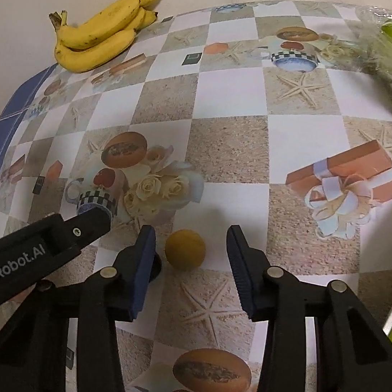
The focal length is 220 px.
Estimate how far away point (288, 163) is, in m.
0.14
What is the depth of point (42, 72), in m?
0.44
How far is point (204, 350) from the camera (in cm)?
10.9
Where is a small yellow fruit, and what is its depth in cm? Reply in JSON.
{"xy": [185, 249], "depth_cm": 12.8}
